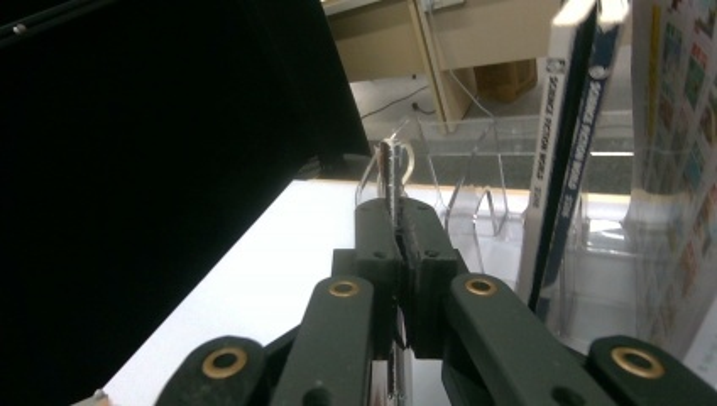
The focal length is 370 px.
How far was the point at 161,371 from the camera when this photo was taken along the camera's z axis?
43.3 cm

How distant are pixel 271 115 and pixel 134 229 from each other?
0.738 m

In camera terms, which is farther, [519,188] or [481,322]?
[519,188]

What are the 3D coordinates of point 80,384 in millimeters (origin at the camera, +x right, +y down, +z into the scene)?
(-830, 541, 1089)

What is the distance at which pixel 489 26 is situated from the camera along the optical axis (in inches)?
55.87

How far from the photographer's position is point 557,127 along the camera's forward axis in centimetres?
14.1

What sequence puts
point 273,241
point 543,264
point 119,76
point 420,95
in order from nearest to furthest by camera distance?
1. point 543,264
2. point 273,241
3. point 119,76
4. point 420,95

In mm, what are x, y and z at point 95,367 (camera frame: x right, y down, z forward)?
(-806, 504, 1117)

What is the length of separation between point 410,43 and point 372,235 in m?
1.711

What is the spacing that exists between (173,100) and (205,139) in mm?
177

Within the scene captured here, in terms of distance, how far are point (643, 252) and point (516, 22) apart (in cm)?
133.1

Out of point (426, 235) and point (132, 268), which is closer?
point (426, 235)

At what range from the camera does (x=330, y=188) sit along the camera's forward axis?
60.7 cm

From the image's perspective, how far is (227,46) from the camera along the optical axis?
1410 millimetres

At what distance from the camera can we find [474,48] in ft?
4.956

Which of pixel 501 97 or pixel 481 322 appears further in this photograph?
pixel 501 97

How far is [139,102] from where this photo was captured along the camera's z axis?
117.6cm

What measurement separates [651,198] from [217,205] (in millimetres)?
1426

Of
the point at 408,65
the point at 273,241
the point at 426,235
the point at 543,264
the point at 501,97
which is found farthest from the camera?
the point at 501,97

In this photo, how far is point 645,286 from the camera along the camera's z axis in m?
0.279

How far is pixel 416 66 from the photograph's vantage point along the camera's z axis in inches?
66.82

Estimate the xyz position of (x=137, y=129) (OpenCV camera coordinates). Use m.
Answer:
(-0.713, -0.240, 1.180)

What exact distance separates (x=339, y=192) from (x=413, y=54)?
128.6 centimetres
